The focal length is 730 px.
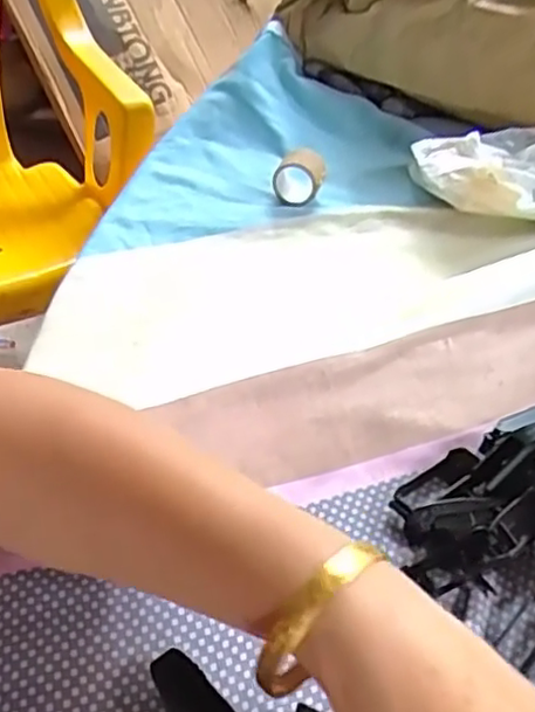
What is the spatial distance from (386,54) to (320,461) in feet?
1.351

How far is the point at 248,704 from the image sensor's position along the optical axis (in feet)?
0.940

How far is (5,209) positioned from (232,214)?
0.882 metres

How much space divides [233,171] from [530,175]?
21.5 centimetres

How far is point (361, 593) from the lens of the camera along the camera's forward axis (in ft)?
0.657

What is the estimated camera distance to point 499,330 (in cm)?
47.1

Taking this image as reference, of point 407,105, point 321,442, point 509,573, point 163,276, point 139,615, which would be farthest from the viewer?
point 407,105

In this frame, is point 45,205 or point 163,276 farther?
point 45,205

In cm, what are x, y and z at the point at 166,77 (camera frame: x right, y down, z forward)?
(-28.2, -75.9, 205.7)

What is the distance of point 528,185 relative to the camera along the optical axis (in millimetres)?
541

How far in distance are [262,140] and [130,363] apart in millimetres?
247

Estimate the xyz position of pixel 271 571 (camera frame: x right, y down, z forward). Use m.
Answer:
(0.001, 0.068, 0.226)

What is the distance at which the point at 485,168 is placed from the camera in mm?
525

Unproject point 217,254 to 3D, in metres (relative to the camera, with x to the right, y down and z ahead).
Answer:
(-0.036, -0.070, 0.520)

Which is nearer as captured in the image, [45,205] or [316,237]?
[316,237]

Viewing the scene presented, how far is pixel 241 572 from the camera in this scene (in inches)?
9.06

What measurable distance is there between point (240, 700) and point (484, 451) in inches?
7.15

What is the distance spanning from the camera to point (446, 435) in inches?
15.76

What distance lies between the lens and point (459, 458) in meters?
0.383

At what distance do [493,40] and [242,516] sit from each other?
0.516 metres

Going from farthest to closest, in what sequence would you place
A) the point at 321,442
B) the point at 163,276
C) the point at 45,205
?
1. the point at 45,205
2. the point at 163,276
3. the point at 321,442

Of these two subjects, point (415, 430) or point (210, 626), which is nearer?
point (210, 626)

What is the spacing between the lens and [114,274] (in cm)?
49.1
